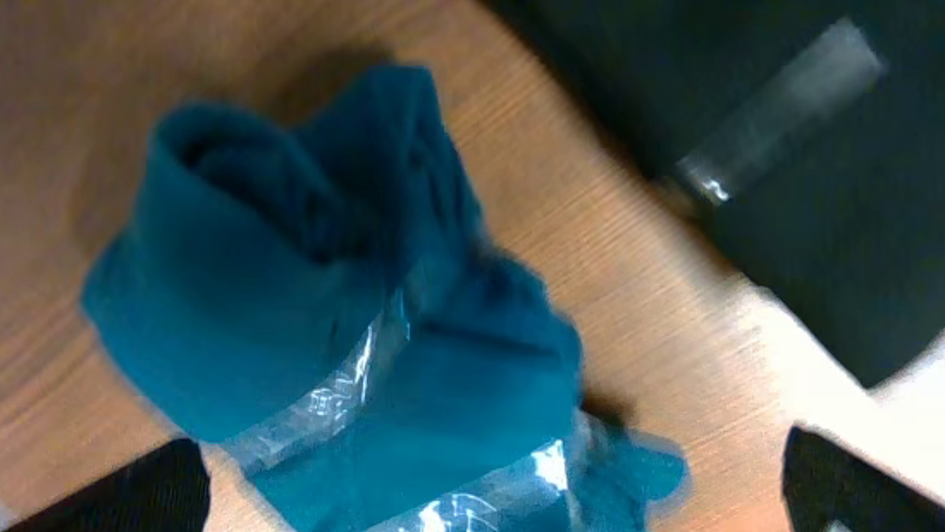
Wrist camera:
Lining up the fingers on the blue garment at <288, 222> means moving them 4.5 cm to the left and 2.4 cm up.
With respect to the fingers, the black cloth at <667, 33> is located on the right.
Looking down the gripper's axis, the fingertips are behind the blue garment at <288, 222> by 5.5 cm.
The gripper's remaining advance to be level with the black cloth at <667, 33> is 8.3 cm.
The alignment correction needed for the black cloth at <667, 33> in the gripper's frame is 5.0 cm to the right and 6.5 cm up.
